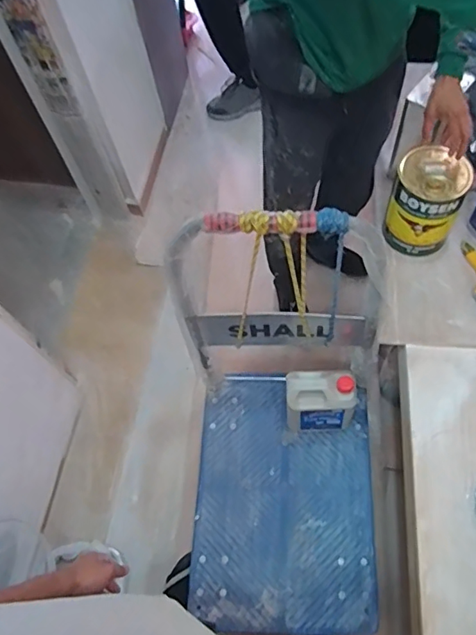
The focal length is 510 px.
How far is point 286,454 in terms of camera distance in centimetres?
141.1

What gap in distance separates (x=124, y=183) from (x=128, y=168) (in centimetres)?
8.0

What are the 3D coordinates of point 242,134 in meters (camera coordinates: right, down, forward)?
(0.028, -0.734, 2.149)

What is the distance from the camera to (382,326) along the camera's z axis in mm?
1118

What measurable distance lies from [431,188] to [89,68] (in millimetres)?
1232

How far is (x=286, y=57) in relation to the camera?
1005 millimetres

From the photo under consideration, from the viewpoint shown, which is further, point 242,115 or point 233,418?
point 242,115

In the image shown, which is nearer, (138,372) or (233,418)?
(233,418)

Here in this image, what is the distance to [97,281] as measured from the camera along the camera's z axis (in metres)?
1.99

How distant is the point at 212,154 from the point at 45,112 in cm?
72.0

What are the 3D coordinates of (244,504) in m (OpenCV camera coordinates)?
(0.020, 0.513, 1.350)

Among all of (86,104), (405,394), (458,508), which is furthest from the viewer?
(86,104)

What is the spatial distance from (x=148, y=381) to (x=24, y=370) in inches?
18.41

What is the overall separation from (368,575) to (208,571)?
16.10 inches

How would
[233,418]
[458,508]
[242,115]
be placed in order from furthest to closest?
1. [242,115]
2. [233,418]
3. [458,508]

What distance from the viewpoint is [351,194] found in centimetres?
144.0

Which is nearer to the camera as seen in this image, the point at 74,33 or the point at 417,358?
the point at 417,358

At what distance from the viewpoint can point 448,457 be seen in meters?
1.02

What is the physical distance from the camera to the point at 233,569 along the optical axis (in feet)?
4.13

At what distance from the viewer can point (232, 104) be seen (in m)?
2.18

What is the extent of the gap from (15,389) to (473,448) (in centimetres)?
105.6

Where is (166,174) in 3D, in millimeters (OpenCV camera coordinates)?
(-287, -584, 2220)

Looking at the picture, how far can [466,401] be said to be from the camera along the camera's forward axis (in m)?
1.06
